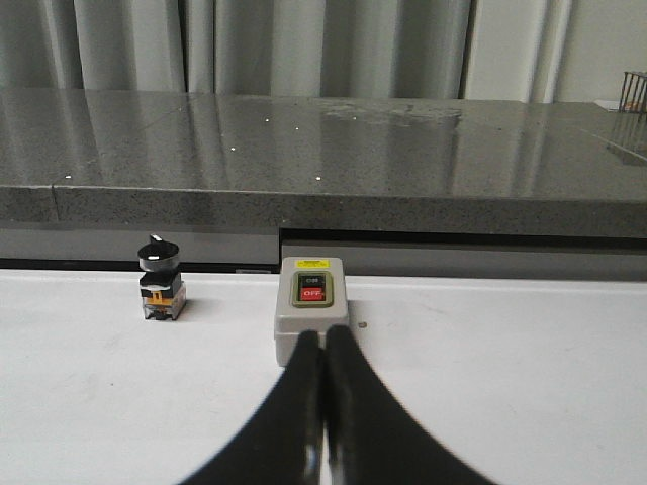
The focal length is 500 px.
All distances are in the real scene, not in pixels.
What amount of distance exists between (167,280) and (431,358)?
0.23m

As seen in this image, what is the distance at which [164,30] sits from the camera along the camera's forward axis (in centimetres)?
101.9

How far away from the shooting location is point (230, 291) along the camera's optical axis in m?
0.50

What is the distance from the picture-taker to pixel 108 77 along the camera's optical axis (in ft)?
3.57

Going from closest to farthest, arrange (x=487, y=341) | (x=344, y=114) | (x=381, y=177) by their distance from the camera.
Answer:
(x=487, y=341) < (x=381, y=177) < (x=344, y=114)

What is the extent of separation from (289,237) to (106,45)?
0.79 metres

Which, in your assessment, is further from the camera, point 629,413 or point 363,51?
point 363,51

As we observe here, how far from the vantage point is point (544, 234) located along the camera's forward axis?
506 mm

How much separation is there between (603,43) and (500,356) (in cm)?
90.1

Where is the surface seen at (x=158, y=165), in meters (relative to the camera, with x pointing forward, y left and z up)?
(0.575, 0.187, 0.076)

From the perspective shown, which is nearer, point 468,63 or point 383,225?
point 383,225

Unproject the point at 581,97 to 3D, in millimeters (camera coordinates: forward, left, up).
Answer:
(1083, -564, 287)

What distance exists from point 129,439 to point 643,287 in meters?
0.52

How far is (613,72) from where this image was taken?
1.06 m

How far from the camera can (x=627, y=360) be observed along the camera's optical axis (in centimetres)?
41.8

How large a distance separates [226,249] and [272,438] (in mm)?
472

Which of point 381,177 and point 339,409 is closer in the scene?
point 339,409

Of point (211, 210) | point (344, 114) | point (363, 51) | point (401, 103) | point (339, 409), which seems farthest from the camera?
point (363, 51)

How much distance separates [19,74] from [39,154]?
63.9 cm

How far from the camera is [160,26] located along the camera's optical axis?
3.339 ft

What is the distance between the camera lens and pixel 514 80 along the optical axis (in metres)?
1.08

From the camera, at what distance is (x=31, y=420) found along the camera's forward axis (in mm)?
342

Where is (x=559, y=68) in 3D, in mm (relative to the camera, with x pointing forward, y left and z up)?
(1055, -502, 341)
